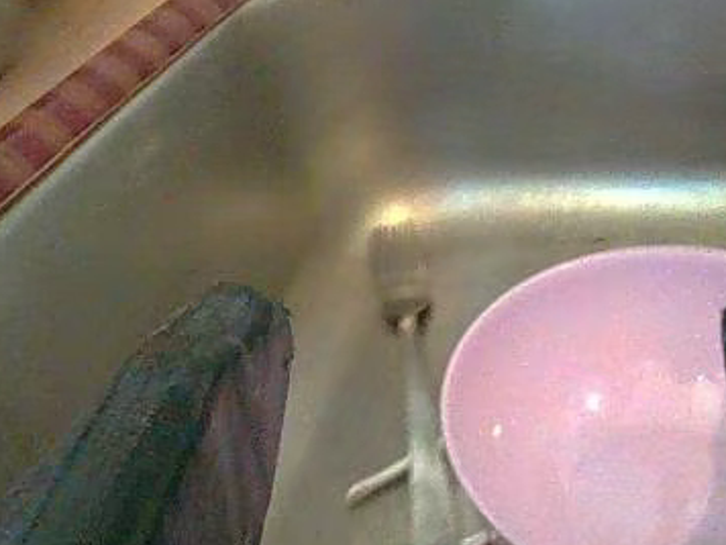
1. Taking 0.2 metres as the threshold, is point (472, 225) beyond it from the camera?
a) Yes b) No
a)
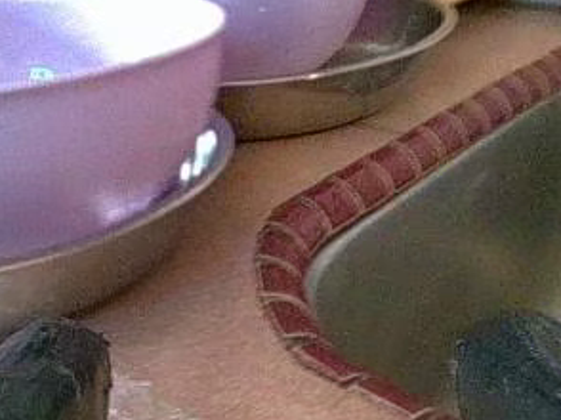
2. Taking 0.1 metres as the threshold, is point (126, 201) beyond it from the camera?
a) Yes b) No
a)
